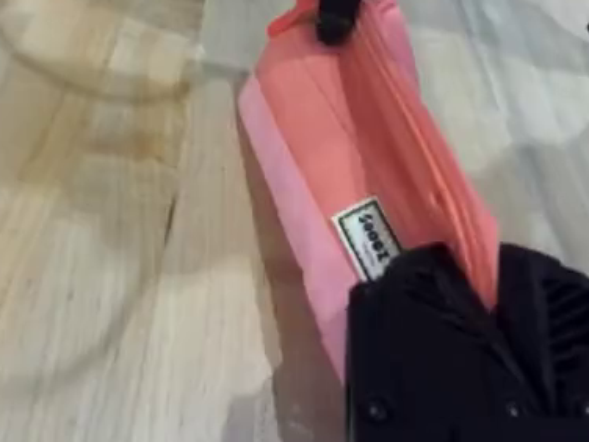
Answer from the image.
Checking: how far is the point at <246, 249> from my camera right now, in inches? 11.1 inches
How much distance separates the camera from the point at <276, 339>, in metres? 0.258 metres
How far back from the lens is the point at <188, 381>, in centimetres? 23.6 centimetres
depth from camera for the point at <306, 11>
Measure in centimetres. 29.7 centimetres
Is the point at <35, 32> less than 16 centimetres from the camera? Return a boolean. False
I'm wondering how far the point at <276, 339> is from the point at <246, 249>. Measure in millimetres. 48 millimetres
